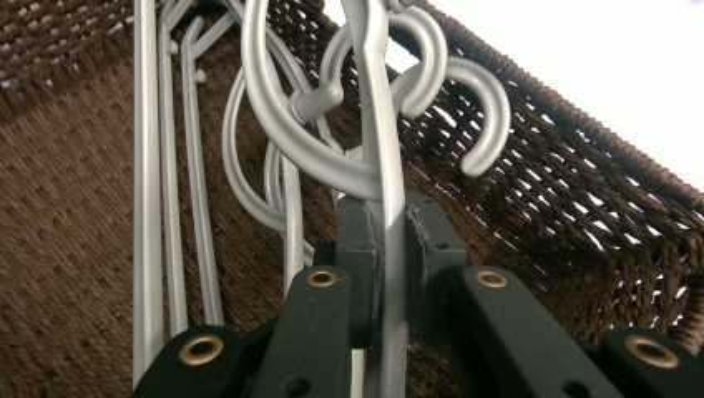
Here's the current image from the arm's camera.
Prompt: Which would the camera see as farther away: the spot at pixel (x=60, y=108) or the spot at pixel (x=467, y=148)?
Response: the spot at pixel (x=60, y=108)

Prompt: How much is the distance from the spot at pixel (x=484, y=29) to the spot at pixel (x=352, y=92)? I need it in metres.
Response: about 0.169 m

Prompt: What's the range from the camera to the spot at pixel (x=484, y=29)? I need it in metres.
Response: about 0.344 m

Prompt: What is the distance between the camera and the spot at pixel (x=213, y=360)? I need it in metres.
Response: about 0.055 m

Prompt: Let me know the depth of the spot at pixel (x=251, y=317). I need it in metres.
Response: about 0.222 m

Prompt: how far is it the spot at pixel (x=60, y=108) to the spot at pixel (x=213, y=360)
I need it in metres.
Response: about 0.290 m

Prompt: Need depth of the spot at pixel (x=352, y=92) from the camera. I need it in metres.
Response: about 0.269 m

